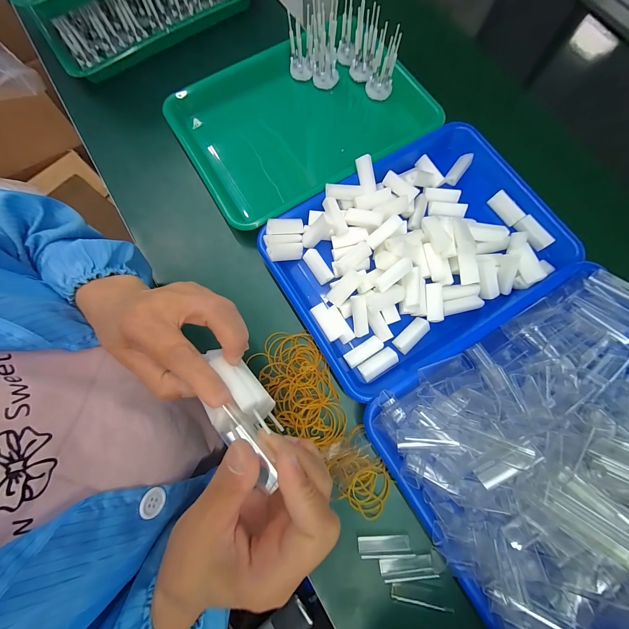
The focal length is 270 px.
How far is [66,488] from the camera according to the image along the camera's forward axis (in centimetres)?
17.0

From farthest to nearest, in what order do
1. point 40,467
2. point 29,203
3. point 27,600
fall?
point 29,203, point 40,467, point 27,600

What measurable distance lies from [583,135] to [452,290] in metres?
1.406

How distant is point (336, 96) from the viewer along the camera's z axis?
42.0 cm

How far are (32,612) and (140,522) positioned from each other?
59mm

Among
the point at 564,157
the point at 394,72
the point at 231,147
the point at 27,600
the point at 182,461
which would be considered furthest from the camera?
the point at 564,157

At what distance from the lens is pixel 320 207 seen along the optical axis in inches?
13.20

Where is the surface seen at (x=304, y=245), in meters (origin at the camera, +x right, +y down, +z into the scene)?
(-0.012, -0.088, 0.340)

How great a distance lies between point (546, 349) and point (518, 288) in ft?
0.254

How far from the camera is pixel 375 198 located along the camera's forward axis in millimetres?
332

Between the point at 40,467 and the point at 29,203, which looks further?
the point at 29,203

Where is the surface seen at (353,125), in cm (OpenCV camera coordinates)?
(6.5, -31.2, 44.2)

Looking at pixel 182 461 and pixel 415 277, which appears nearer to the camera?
pixel 182 461

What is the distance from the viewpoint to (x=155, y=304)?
181mm

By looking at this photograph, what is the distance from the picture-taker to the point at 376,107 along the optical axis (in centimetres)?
41.3

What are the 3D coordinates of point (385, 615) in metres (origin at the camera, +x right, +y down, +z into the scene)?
(0.070, 0.298, 0.264)

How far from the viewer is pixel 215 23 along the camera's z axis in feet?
1.463

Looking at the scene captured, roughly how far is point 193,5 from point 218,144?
0.712 ft

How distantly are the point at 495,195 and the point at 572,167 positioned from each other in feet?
4.308

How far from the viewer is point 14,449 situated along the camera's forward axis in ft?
0.521

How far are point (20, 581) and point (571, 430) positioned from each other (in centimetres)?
40.4

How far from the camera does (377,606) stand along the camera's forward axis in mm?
266

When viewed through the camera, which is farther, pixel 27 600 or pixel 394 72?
pixel 394 72
